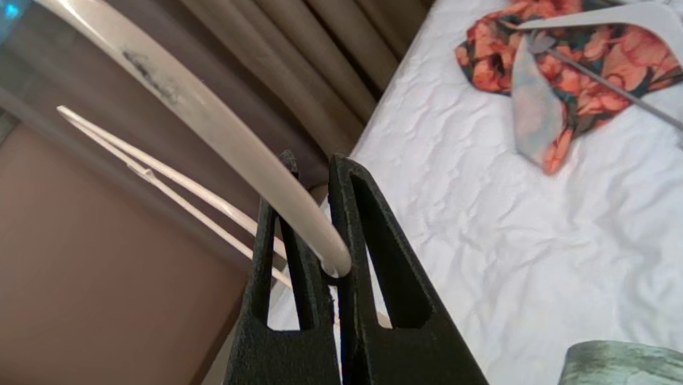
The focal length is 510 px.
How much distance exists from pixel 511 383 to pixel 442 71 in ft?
2.13

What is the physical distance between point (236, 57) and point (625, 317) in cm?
140.7

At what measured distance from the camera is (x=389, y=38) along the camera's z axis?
191.0cm

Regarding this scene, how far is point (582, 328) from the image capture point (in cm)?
72.1

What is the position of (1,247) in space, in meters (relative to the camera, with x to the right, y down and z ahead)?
(-0.998, 0.161, 1.376)

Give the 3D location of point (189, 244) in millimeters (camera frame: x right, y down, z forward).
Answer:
(-570, 193, 1850)

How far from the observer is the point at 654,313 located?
2.253ft

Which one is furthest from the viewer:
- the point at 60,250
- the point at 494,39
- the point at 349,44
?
the point at 349,44

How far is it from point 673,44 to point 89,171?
1491mm

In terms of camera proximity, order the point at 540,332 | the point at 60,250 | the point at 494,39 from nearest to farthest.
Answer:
the point at 540,332, the point at 494,39, the point at 60,250

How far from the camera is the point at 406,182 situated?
1.02 meters

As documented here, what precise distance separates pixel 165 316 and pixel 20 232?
1.987 feet

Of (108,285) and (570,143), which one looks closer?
(570,143)

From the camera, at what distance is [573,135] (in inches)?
34.27

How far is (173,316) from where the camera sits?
1.83 m

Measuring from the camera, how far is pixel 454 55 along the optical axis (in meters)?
1.12

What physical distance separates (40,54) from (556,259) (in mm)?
1391

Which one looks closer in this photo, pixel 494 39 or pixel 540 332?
pixel 540 332

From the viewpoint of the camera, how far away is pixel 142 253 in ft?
5.62

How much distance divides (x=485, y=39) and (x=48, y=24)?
116.7 centimetres

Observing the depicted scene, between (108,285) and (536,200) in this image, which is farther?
(108,285)

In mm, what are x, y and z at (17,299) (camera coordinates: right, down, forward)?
(-980, 325, 1426)

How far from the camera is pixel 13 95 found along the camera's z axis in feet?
4.29
